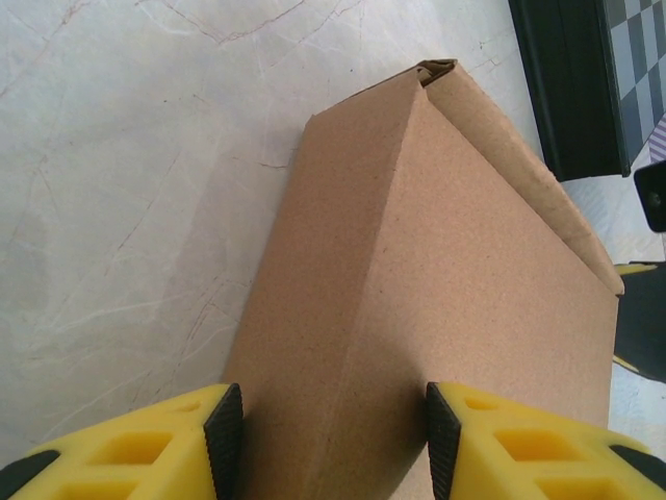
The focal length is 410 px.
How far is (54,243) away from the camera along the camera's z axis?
89mm

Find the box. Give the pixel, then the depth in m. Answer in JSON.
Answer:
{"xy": [437, 292], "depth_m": 0.096}

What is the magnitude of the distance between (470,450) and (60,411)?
0.279 ft

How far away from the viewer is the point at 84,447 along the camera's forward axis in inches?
2.49

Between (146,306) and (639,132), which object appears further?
(639,132)

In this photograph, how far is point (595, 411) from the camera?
0.164 meters

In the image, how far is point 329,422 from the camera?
7.4cm

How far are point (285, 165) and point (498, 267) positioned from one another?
0.071 meters

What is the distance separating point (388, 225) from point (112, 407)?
0.077 m

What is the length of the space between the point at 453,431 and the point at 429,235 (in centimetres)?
4.2

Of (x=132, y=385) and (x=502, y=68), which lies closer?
(x=132, y=385)

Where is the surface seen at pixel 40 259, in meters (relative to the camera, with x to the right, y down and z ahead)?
(-0.062, 0.002, 0.087)

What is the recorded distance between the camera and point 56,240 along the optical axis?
89mm

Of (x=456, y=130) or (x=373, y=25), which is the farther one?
(x=373, y=25)

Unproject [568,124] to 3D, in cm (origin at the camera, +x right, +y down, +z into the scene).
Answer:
(14.8, -7.8, 24.8)

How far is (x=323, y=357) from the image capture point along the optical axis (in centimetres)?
8.0

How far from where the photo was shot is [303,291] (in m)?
0.093

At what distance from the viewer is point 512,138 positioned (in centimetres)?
10.9
